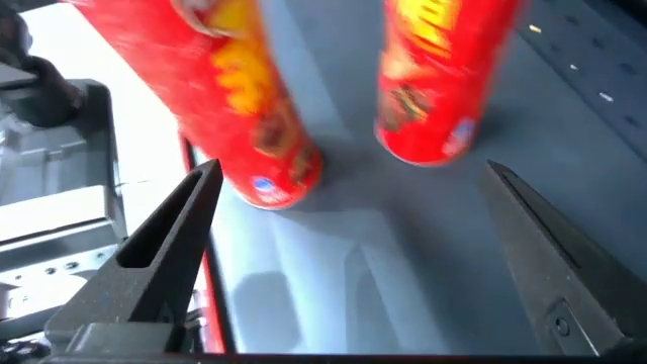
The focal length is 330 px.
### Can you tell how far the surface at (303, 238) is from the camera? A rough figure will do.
229 mm

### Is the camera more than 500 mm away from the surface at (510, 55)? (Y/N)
N

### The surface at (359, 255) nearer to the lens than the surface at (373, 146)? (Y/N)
Y

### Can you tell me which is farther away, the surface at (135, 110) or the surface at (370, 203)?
the surface at (135, 110)

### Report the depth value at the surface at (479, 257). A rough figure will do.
212 mm

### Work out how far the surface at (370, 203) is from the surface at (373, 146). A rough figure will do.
48 mm

